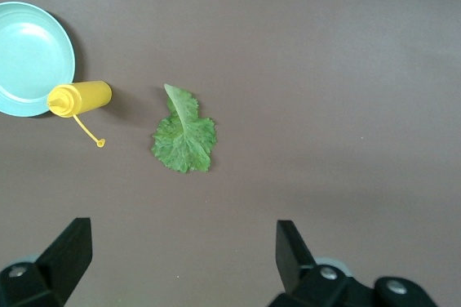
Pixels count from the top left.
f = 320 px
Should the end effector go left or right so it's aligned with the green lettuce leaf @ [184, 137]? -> left
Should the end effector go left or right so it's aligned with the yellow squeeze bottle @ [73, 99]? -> left
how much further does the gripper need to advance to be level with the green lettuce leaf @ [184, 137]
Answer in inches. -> 15.9 inches
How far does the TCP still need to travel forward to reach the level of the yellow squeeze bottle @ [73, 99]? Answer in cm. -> 28.1 centimeters
